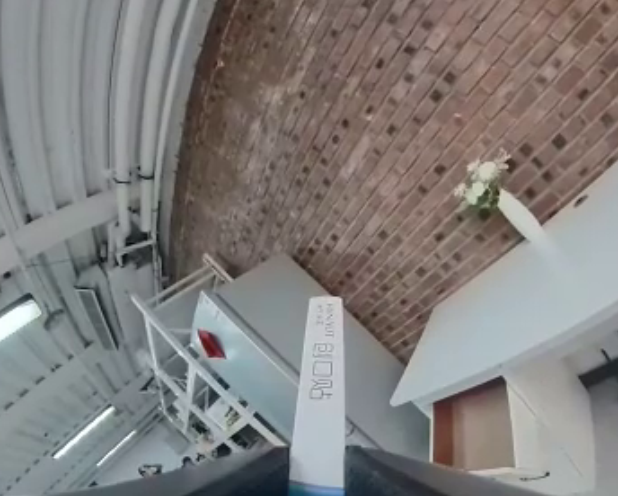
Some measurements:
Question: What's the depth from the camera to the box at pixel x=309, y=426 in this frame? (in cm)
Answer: 9.9cm

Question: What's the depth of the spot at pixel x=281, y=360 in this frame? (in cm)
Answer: 102.1cm

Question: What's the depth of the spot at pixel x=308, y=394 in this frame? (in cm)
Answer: 11.3cm

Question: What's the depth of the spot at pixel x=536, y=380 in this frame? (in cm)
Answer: 58.5cm

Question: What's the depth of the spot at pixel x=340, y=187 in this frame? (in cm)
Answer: 127.4cm

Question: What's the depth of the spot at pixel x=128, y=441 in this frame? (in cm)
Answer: 461.7cm

